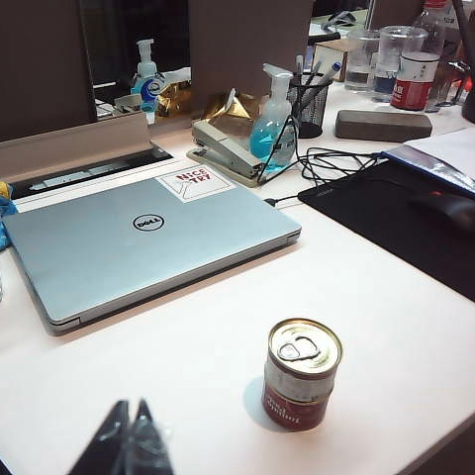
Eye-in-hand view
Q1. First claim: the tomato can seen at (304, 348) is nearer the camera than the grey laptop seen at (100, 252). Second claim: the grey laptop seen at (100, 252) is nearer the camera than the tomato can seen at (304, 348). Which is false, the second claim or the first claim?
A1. the second claim

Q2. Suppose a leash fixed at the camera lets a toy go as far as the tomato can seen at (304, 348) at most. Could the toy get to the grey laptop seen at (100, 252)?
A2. no

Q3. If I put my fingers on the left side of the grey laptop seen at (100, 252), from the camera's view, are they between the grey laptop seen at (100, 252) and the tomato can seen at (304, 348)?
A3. no

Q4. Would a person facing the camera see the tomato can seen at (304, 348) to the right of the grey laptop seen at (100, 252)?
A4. no

